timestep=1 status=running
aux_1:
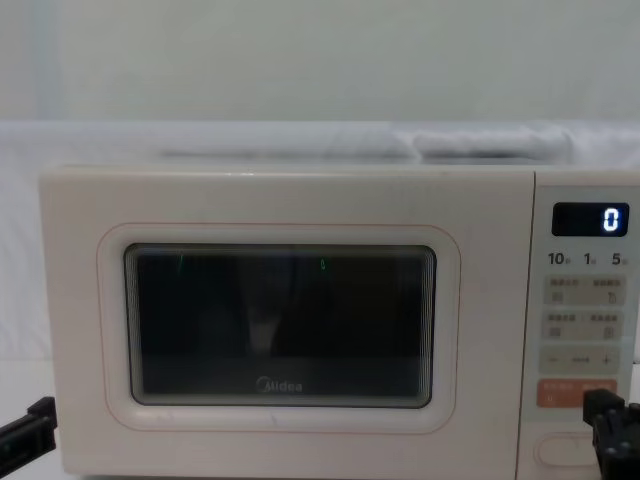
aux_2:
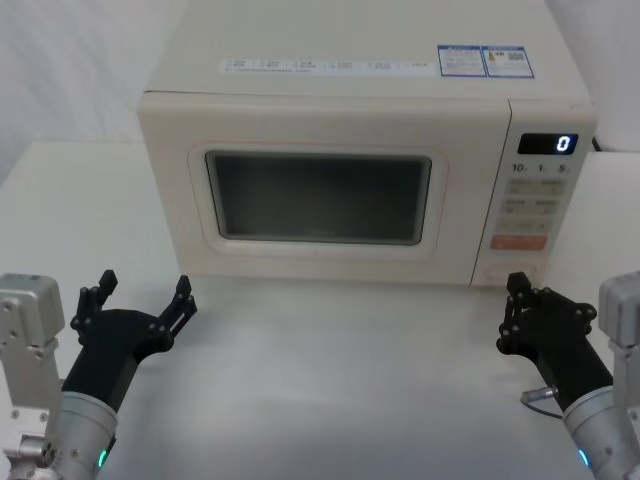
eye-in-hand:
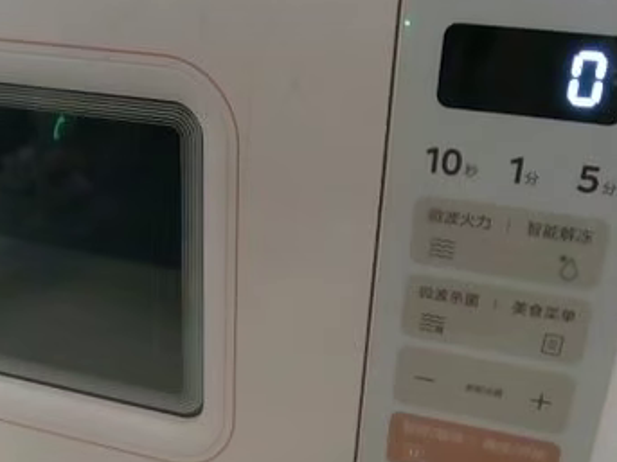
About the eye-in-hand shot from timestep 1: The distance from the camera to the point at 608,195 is 205 mm.
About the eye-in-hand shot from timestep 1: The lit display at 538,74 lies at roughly 201 mm from the camera.
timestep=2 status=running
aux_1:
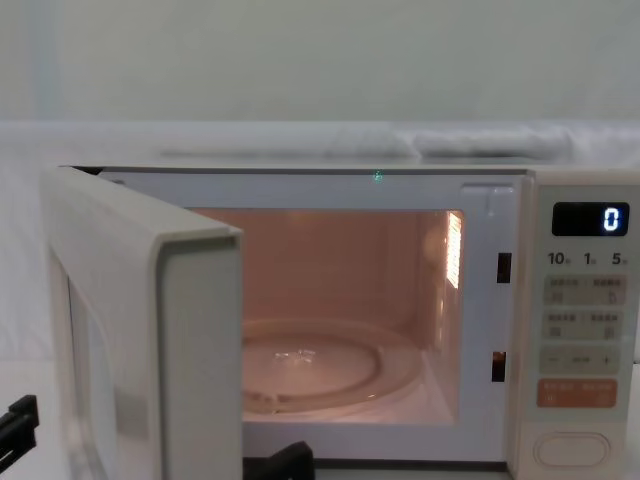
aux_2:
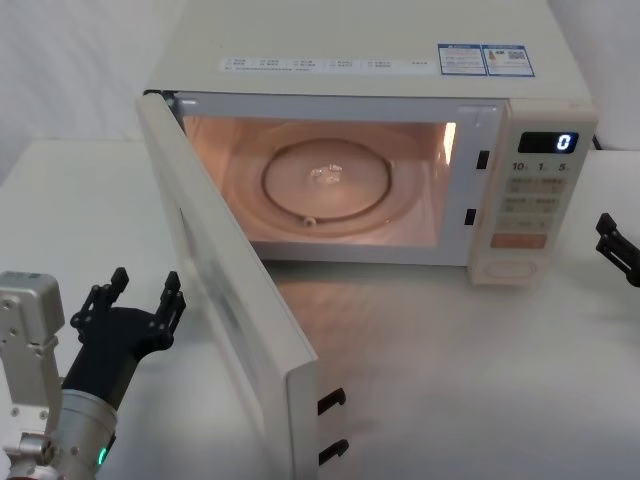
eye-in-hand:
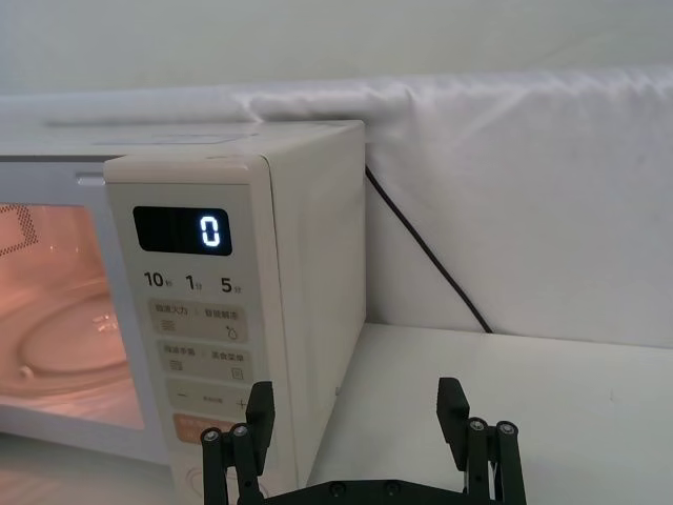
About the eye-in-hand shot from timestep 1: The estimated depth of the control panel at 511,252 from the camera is 218 mm.
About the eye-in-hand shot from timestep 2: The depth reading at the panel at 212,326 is 221 mm.
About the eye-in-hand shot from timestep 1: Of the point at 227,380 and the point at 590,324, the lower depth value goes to the point at 590,324.
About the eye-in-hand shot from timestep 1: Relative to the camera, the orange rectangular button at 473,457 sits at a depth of 244 mm.
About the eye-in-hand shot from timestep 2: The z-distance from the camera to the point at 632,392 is 408 mm.
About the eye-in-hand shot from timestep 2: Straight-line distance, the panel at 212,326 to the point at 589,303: 436 mm.
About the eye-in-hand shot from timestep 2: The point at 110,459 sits 349 mm from the camera.
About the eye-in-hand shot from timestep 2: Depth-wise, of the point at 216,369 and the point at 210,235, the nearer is the point at 210,235.
